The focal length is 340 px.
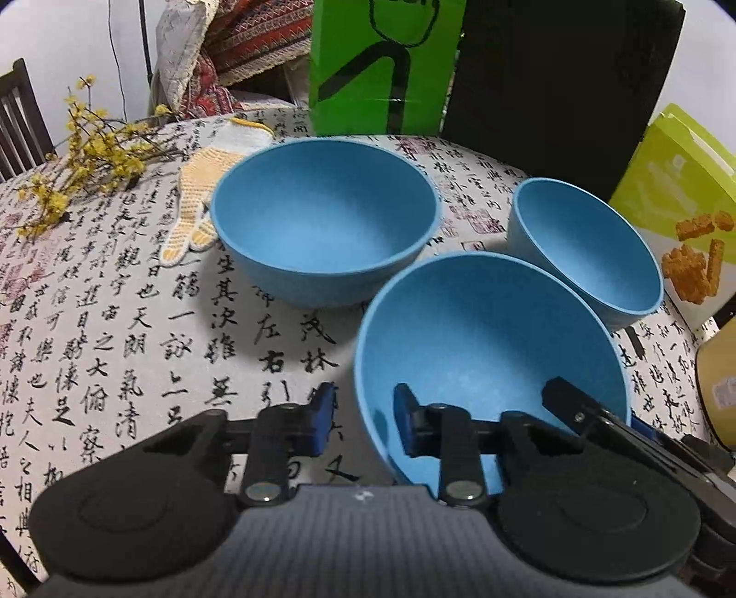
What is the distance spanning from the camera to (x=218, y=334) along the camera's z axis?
22.8 cm

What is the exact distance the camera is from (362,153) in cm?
26.3

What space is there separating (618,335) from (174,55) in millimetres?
989

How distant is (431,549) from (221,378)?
0.645 ft

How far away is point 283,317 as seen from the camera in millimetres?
243

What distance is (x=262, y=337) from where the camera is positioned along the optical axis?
231mm

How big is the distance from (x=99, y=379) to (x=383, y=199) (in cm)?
26.6

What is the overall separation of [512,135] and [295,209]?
319 millimetres

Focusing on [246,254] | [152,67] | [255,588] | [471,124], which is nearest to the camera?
[255,588]

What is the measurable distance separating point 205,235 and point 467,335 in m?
0.230

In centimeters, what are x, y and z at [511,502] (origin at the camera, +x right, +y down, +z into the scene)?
(2.7, 3.7, 5.3)

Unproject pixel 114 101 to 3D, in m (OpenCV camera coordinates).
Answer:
(-1.221, -0.993, 1.110)

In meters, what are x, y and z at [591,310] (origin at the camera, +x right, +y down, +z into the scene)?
(0.138, 0.003, 0.177)

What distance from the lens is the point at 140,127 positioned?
1.040 ft

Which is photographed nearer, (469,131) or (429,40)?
(429,40)

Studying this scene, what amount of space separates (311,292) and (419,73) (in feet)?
1.151

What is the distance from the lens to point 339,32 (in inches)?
11.92

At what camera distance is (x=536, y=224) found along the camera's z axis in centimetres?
29.1

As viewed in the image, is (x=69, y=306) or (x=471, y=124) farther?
(x=471, y=124)

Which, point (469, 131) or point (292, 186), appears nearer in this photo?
point (292, 186)

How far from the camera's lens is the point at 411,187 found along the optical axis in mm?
249

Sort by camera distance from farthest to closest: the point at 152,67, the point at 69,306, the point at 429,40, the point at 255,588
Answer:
the point at 152,67 → the point at 429,40 → the point at 69,306 → the point at 255,588

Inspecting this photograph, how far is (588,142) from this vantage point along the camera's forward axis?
0.342 metres
